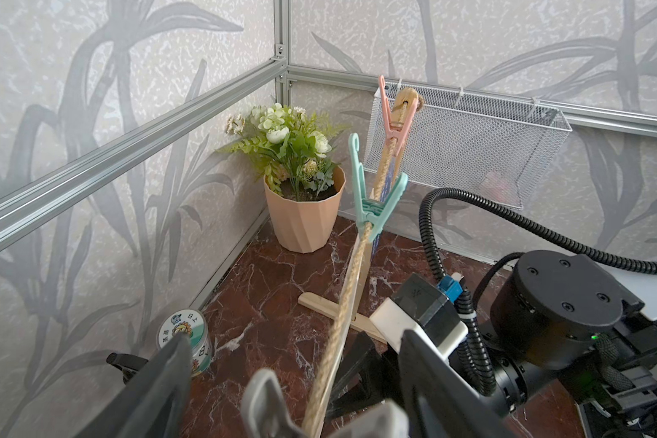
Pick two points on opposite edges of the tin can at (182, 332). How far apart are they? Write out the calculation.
Physical size ≈ 10.5 cm
Edge pixels: (167, 318), (211, 358)
Size in pixels = sqrt((211 - 167)^2 + (358 - 318)^2) = 59 px
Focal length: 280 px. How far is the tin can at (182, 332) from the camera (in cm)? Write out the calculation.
Depth = focal length * physical size / size in pixels = 280 * 10.5 / 59 = 49.8 cm
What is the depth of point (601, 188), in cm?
61.6
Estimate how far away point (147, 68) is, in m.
0.416
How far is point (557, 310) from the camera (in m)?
0.184
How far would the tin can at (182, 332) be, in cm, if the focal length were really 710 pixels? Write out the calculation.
Depth = focal length * physical size / size in pixels = 710 * 10.5 / 59 = 126.4 cm
